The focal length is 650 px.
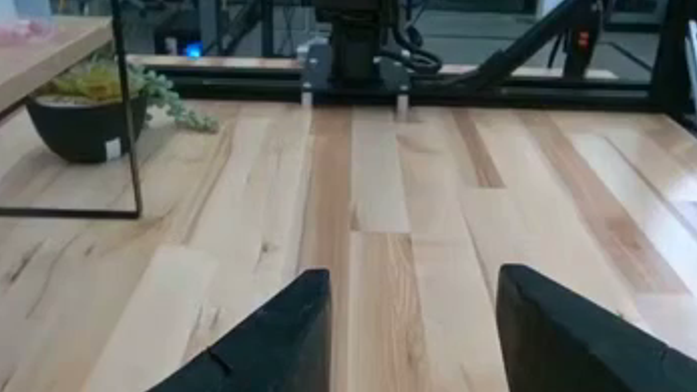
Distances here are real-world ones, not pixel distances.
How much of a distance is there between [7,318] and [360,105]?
1.515ft

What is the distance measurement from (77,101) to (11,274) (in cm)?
18.5

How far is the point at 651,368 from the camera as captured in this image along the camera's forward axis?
69 mm

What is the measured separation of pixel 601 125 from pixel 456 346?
0.45m

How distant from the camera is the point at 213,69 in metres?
0.82

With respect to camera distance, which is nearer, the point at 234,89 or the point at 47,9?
the point at 47,9

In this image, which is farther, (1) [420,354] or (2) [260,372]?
(1) [420,354]

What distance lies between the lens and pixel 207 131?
0.66 meters

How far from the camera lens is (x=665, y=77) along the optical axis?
2.458ft

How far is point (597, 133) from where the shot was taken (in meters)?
0.69

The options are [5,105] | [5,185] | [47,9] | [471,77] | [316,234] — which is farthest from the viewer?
[471,77]

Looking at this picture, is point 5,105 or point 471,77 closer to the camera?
point 5,105

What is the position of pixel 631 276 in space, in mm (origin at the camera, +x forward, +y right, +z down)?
(440, 192, 54)

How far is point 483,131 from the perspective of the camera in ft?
2.25

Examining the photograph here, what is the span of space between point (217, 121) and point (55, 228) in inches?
9.65

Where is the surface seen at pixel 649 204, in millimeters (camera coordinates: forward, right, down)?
(542, 253, 7)

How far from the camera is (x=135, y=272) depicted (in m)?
0.43

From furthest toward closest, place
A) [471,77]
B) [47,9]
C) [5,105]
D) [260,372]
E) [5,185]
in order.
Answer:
1. [471,77]
2. [5,185]
3. [47,9]
4. [5,105]
5. [260,372]

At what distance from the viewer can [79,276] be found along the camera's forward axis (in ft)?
1.38

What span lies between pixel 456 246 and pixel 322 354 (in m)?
0.39

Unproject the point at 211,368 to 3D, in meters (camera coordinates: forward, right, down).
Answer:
(0.070, -0.015, 0.018)

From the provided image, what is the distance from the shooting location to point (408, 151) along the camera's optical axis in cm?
62.7

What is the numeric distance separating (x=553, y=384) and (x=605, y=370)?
0.049 feet
